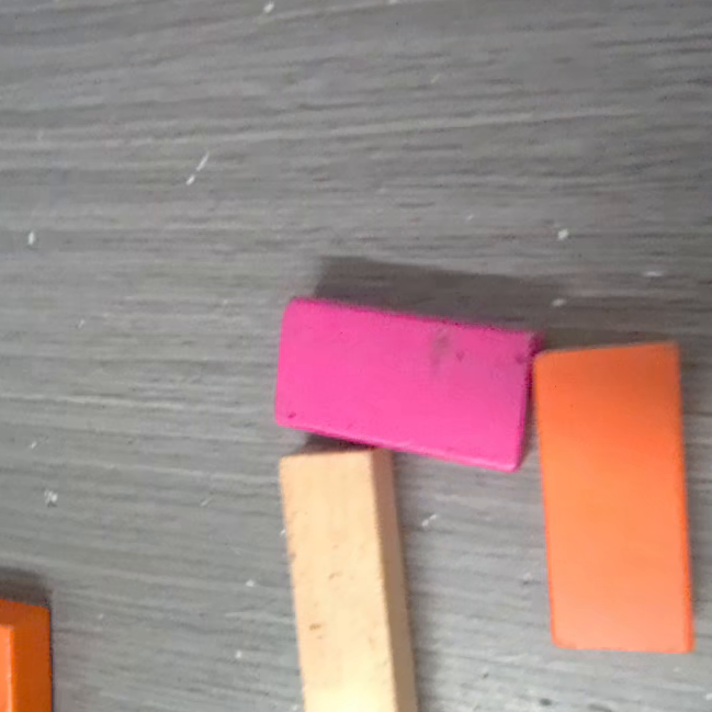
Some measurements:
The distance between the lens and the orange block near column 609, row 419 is 15.1cm.
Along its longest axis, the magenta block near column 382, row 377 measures 5.9cm.
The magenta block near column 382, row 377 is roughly 2.8cm across.
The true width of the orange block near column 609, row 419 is 2.9cm.
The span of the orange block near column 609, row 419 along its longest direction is 5.9cm.
